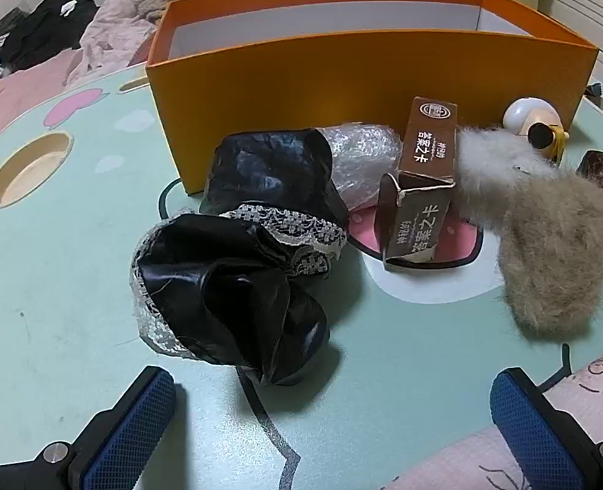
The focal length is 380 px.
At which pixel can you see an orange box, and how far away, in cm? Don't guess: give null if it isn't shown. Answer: [371, 81], 14.4 centimetres
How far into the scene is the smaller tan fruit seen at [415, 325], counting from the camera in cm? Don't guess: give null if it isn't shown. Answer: null
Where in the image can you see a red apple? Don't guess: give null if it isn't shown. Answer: null
